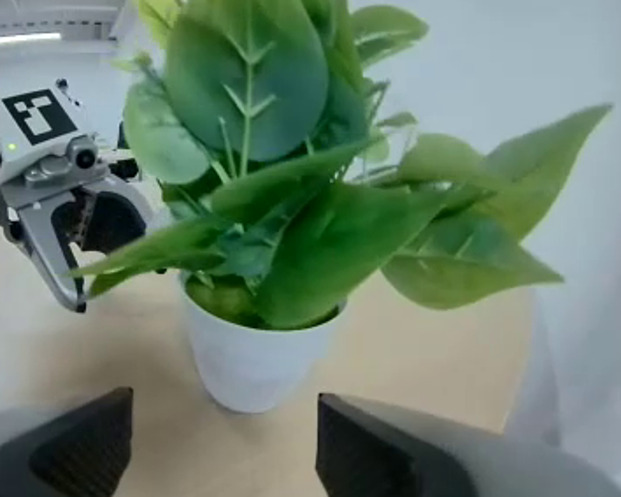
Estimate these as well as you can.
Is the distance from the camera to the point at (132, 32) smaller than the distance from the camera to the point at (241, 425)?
no

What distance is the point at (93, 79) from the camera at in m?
It's 2.491 m away.

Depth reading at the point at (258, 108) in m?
About 0.088 m from the camera.

